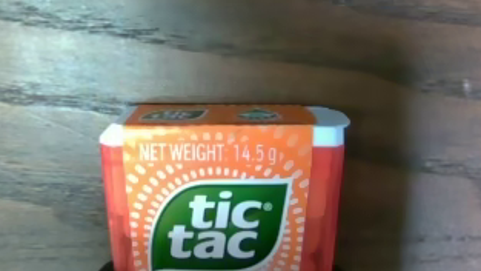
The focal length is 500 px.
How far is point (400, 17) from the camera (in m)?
0.089
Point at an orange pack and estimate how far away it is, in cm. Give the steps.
Location: (222, 171)
Endpoints: (112, 246), (332, 246)
Span in the image = 332 - 112 = 220 px
Physical span: about 3.5 cm
Distance = focal length * physical span / span in the image = 500 * 3.5 / 220 = 8.0 cm
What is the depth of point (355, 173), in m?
0.095
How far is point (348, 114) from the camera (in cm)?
9.3
